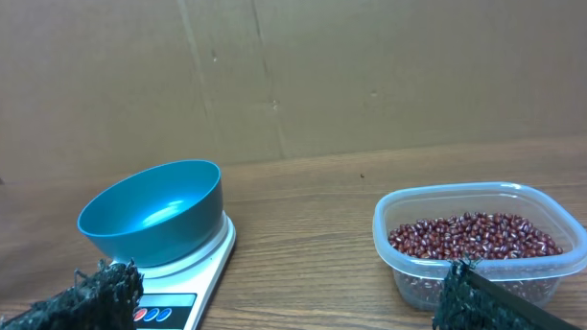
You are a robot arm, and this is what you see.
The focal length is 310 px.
how far is the point at 152,27 from the point at 427,16 in real life
1) 39.3 in
2) 19.2 in
2
What depth does the camera see the point at 364,319 at?
1) 11.2 in
2) 21.6 in
1
How much distance separates the camera from the point at 82,292?
1) 2.8 in
2) 3.9 in
1
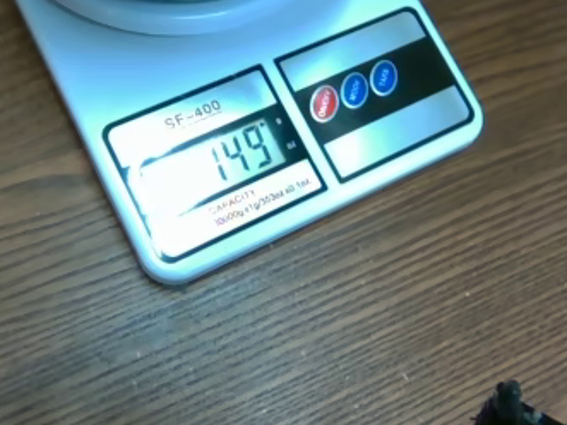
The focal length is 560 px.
how far is the point at 221,401 from the point at 28,264 in real life
1) 7.5 in
2) 11.1 in
3) 3.4 in
4) 5.0 in
3
What depth does the camera see the point at 28,264 at?
1) 1.3 in
2) 4.2 in
3) 7.7 in
4) 2.3 in
3
How much distance separates the camera from the point at 547,201?
1) 89.4 in
2) 9.8 in
3) 20.5 in
4) 42.8 in
2
